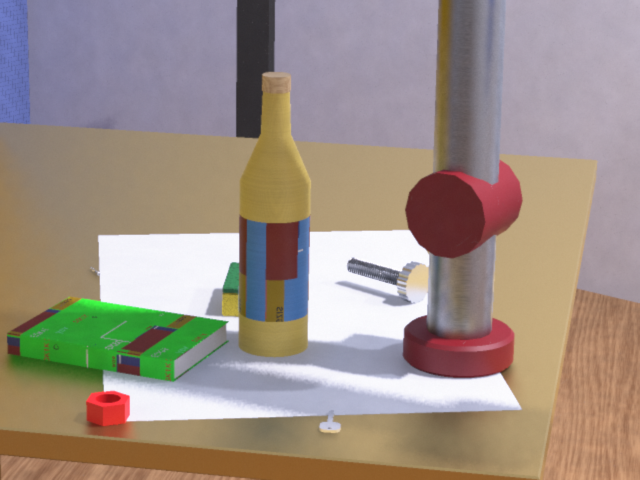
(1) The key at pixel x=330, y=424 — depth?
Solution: 6.0 feet.
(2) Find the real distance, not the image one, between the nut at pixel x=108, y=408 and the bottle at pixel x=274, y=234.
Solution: 0.9 feet.
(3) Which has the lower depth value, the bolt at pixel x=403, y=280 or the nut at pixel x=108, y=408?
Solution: The nut.
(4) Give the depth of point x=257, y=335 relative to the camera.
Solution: 6.6 feet.
